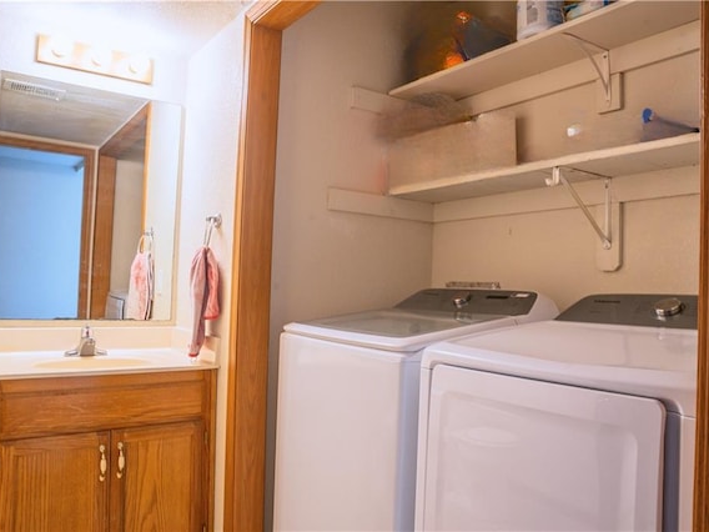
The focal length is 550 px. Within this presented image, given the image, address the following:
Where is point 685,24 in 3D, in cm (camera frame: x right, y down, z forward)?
(96, -70, 158)

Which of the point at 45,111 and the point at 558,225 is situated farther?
the point at 45,111

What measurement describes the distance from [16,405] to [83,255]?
0.79 meters

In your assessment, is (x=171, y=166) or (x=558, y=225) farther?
(x=171, y=166)

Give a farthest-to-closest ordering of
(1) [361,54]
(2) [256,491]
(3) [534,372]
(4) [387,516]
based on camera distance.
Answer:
(1) [361,54]
(2) [256,491]
(4) [387,516]
(3) [534,372]

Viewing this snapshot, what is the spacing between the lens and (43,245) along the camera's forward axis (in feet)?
7.44

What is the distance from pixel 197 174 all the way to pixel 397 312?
108 centimetres

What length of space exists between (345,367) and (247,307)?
1.77 ft

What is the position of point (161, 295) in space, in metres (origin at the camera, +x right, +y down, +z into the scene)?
(-0.88, 0.13, 2.53)

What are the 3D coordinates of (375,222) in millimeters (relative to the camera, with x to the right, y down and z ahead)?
(86, -179, 2284)

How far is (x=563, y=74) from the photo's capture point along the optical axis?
1.94 metres

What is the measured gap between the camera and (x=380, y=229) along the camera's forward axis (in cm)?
230

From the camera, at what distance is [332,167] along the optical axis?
218cm

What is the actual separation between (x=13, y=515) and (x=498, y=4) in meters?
2.53

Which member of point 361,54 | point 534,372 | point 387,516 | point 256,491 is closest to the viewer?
point 534,372

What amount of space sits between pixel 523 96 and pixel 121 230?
1.78m

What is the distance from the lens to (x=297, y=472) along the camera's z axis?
1720 mm

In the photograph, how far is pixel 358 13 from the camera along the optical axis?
2.28 meters

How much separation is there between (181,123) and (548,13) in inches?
65.8

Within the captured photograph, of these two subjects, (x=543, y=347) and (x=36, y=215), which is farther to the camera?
(x=36, y=215)

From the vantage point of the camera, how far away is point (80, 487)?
1804mm

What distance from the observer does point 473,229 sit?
2.27 m

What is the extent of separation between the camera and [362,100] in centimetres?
227
